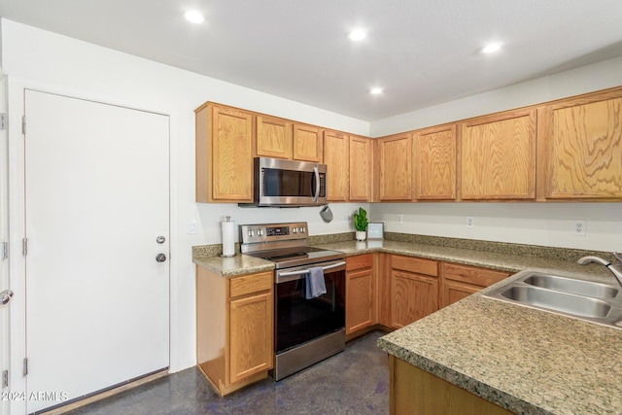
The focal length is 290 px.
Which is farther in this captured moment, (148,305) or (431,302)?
(431,302)

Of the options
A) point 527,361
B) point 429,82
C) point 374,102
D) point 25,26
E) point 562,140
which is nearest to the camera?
point 527,361

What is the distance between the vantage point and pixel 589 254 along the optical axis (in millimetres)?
2328

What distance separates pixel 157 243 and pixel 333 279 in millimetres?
1515

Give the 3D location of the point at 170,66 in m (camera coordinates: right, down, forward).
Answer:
(-1.14, -1.15, 2.38)

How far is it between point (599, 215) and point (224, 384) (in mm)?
3159

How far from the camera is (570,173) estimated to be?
220cm

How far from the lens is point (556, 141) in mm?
2260

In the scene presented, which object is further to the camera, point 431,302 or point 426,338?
point 431,302

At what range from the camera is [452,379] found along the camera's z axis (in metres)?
0.86

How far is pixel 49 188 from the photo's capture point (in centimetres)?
190

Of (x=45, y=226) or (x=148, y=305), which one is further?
(x=148, y=305)

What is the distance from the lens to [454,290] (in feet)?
8.36

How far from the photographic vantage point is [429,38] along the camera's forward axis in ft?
6.37

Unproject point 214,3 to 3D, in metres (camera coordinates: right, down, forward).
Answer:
(-0.53, -1.13, 1.61)

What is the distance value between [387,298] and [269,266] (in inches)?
59.0

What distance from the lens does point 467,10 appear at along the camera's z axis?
1.65m

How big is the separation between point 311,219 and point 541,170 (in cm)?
214

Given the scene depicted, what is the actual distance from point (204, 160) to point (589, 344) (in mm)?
2420

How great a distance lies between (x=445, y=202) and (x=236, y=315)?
239 cm

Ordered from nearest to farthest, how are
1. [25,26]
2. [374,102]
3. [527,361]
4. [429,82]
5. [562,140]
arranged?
[527,361] → [25,26] → [562,140] → [429,82] → [374,102]

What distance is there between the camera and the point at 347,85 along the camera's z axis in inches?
107

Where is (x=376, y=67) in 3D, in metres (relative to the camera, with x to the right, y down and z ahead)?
(0.53, -1.14, 2.37)
